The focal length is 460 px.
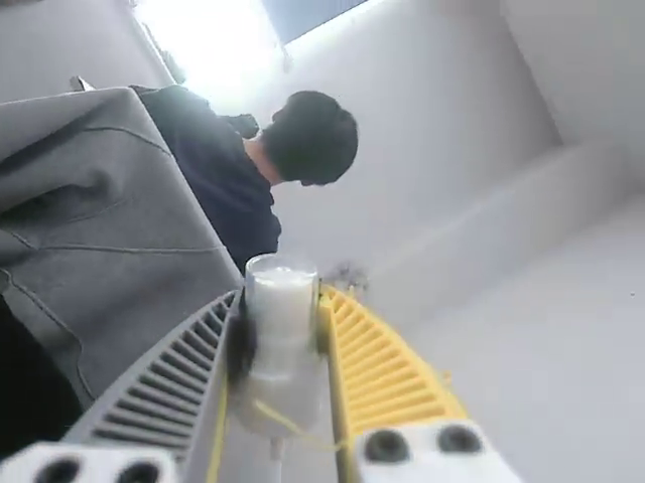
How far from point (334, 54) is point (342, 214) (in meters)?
0.710

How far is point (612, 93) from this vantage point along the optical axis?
179.2cm

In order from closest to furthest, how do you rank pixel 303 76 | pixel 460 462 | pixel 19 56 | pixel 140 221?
pixel 460 462 → pixel 140 221 → pixel 19 56 → pixel 303 76

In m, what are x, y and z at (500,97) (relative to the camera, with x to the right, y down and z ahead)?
(0.881, -0.652, 2.146)

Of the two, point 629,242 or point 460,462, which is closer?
point 460,462

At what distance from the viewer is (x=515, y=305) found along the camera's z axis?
170.8 cm

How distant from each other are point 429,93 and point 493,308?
3.292 feet

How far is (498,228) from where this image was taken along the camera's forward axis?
2.035 m

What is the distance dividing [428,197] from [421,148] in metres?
0.237

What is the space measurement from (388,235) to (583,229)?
2.736ft

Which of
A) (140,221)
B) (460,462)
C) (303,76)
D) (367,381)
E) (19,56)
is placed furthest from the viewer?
(303,76)

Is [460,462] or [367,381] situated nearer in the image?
[460,462]

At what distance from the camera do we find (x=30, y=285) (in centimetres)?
60.5

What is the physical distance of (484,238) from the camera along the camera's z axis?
2.037 metres

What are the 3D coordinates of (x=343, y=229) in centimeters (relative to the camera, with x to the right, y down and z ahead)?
(14.8, -3.0, 216.0)

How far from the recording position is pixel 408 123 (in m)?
2.114

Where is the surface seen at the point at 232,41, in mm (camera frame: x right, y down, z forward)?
(-337, -825, 1942)

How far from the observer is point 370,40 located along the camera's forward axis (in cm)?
201.8

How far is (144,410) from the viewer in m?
0.085

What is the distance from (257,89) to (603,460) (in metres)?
1.738

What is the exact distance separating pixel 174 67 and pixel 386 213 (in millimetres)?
1136

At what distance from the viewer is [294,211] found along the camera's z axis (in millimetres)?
2110

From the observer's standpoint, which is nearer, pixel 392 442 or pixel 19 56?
pixel 392 442
